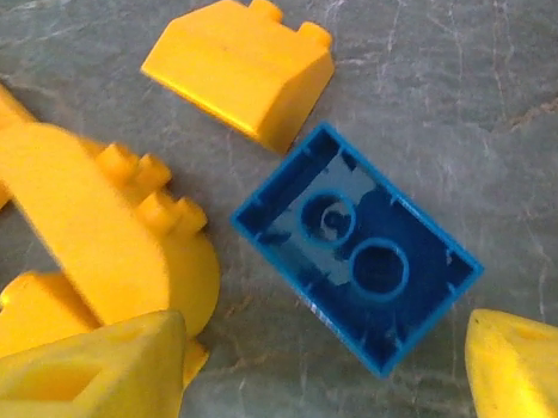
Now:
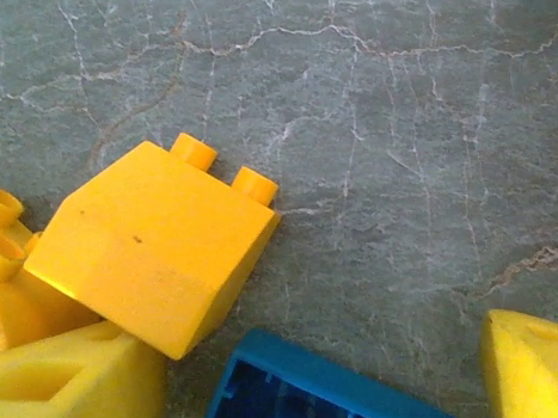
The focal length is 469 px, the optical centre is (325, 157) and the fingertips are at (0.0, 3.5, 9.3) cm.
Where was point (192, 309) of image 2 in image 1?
[266, 96]
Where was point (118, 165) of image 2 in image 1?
[209, 8]
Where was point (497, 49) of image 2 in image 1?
out of view
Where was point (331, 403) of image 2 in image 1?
[377, 178]
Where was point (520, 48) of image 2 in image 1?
out of view
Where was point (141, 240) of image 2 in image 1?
[227, 49]
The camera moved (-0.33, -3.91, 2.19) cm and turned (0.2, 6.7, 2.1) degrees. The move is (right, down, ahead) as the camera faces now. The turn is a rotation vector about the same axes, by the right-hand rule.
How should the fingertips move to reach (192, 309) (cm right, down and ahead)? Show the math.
Same point in image 1: (266, 96)
Lens distortion: small
Corrected for the turn = (266, 96) rotated by (-0.2, -6.7, -2.1) degrees = (207, 100)
Shift in y = 100 - 309 = -209 px
Pixels from centre = 100 - 157 = -57 px
Depth = (focal length · move down - pixels from centre · move ahead) / shift = (469 · (-3.91) - (-57) · 2.19) / (-209) = (-1833.79 - (-124.83)) / (-209) = -1708.96 / (-209) = 8.2 cm
Right of the camera = (x - centre x) · depth / focal length = (192 - 325) · 8.2 / 469 = -2.3 cm
Down from the camera = (y - centre y) · depth / focal length = (309 - 157) · 8.2 / 469 = 2.7 cm
Offset = (right, down, depth) - fingertips = (-2.3, 2.7, 8.2) - (0.0, 3.5, 9.3) = (-2.3, -0.8, -1.1) cm
Would closing now pinch that exact spot? maybe
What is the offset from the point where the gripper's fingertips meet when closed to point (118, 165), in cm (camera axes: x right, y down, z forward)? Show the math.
Same point in image 1: (209, 8)
Lens distortion: small
Corrected for the turn = (209, 8) rotated by (-0.2, -6.7, -2.1) degrees = (143, 10)
Shift in y = 10 - 165 = -155 px
Pixels from centre = 10 - 157 = -147 px
Depth = (focal length · move down - pixels from centre · move ahead) / shift = (469 · (-3.91) - (-147) · 2.19) / (-155) = (-1833.79 - (-321.93)) / (-155) = -1511.86 / (-155) = 9.8 cm
Right of the camera = (x - centre x) · depth / focal length = (118 - 325) · 9.8 / 469 = -4.3 cm
Down from the camera = (y - centre y) · depth / focal length = (165 - 157) · 9.8 / 469 = 0.2 cm
Offset = (right, down, depth) - fingertips = (-4.3, 0.2, 9.8) - (0.0, 3.5, 9.3) = (-4.3, -3.3, 0.5) cm
Would closing now pinch that exact spot? no
